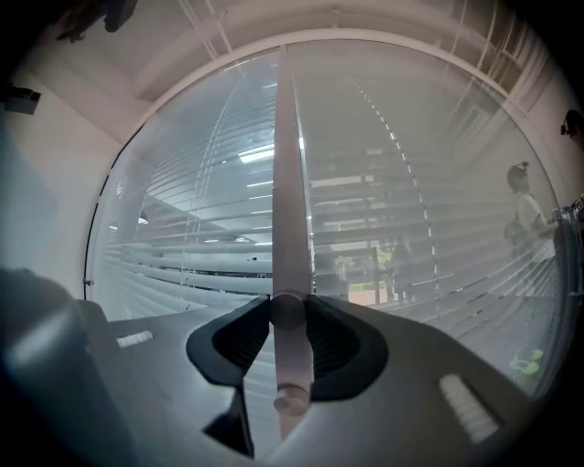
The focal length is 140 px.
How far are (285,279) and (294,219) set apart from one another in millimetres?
53

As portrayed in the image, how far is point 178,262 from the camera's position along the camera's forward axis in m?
0.19

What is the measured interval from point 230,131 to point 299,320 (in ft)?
1.08

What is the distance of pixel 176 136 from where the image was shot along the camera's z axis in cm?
32.0

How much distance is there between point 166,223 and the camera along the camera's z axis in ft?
0.74

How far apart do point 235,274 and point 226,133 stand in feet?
0.88

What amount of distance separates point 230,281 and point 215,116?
15.71 inches

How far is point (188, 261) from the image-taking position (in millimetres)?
185

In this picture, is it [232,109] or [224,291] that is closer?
[224,291]

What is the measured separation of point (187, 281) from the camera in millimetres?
173

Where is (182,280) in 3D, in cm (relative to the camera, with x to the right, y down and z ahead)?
(-16.6, 8.3, 17.6)

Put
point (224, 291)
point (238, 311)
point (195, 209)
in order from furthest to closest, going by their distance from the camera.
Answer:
point (195, 209)
point (224, 291)
point (238, 311)

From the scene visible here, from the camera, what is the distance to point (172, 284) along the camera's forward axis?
0.18 meters

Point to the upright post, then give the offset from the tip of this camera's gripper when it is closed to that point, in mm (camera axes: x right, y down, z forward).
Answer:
[285,181], offset (2, -97, 25)

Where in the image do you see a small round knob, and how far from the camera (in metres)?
[286,310], 0.102 metres

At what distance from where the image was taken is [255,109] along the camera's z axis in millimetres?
237

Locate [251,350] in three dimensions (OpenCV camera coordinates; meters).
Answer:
(-0.026, 0.085, 0.074)

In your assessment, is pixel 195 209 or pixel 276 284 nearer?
pixel 276 284

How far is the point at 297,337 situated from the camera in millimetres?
100
